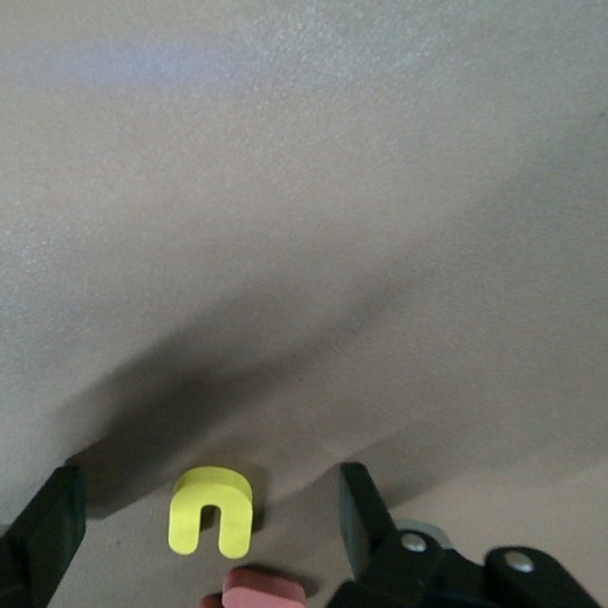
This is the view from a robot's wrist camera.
Am I, at my fingertips, closer than 0.5 in to the yellow u-shaped letter at (203,487)? No
